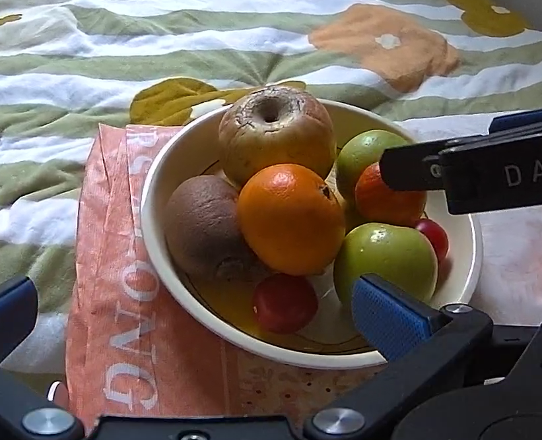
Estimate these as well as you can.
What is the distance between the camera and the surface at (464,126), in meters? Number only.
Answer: 0.415
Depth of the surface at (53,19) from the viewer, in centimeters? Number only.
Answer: 76.7
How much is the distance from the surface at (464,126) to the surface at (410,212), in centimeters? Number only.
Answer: 20.5
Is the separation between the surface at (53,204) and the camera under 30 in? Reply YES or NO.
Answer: YES
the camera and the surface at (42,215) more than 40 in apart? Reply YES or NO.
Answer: NO
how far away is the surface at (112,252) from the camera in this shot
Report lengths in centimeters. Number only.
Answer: 26.3
